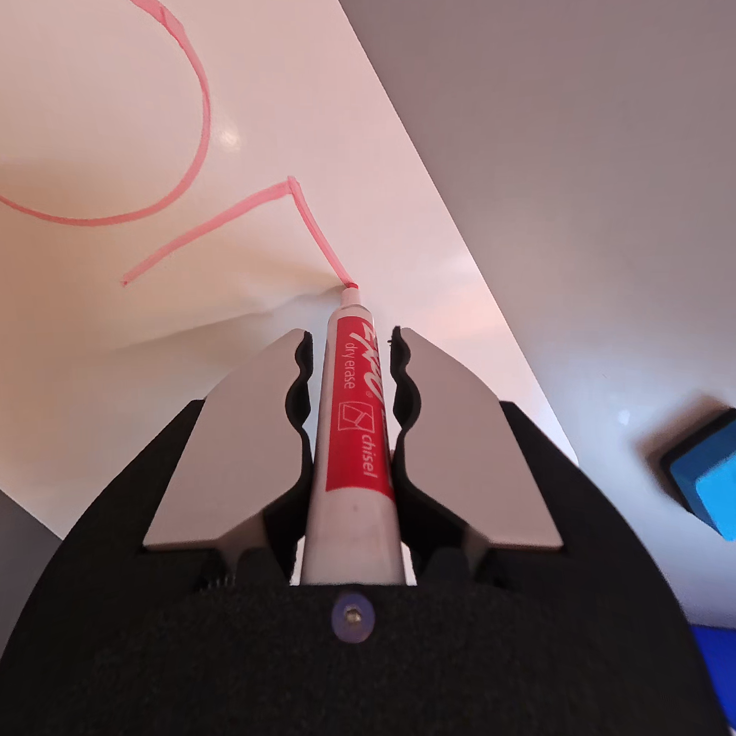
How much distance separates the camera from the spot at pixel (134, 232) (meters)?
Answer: 0.138 m
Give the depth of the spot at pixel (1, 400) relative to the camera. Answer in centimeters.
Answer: 15.0 cm
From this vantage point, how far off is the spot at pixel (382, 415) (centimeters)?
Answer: 9.2 cm
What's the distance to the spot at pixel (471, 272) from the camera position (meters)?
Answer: 0.162 m
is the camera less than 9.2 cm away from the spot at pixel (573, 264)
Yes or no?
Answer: no
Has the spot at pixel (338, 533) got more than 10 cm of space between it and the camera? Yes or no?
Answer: no
